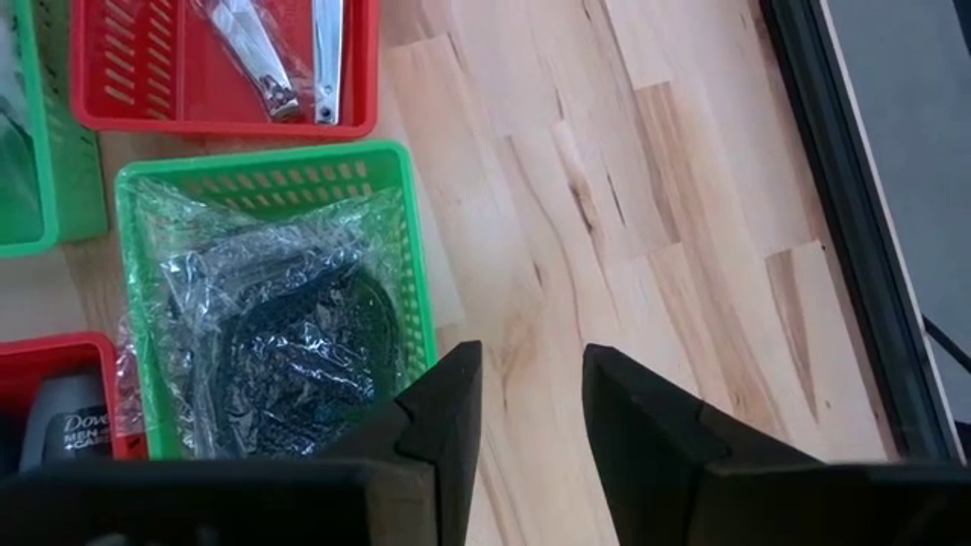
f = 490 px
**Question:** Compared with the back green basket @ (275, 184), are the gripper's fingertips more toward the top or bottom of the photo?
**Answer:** Bottom

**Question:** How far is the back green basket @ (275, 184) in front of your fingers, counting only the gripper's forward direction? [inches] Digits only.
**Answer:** 4.4

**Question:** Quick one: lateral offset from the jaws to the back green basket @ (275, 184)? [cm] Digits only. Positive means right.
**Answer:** -10.0

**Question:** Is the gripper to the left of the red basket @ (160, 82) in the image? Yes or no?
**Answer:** No

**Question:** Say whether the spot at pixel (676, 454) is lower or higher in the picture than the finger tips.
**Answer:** Lower

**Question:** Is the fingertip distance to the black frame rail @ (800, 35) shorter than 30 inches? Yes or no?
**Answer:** Yes

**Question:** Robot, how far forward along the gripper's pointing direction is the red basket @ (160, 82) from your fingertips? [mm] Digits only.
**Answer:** 152

